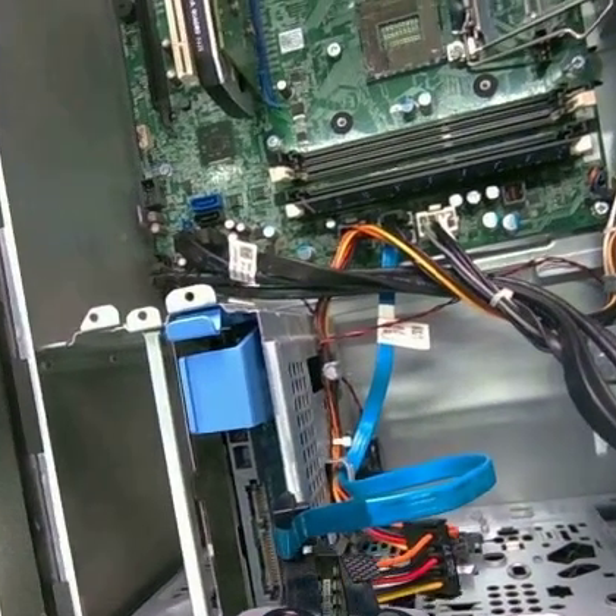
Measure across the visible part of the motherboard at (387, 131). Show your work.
Physical size ~ 24.3 cm
Edges: (137, 131), (597, 131)
Size in pixels = 597 - 137 = 460 px
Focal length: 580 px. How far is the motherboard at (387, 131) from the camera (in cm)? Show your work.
Distance = focal length * physical size / size in pixels = 580 * 24.3 / 460 = 30.6 cm
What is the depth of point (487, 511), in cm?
32.6
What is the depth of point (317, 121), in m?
0.317
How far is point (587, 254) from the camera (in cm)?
29.3
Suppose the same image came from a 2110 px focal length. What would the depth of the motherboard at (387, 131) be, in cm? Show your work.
Distance = focal length * physical size / size in pixels = 2110 * 24.3 / 460 = 111.5 cm
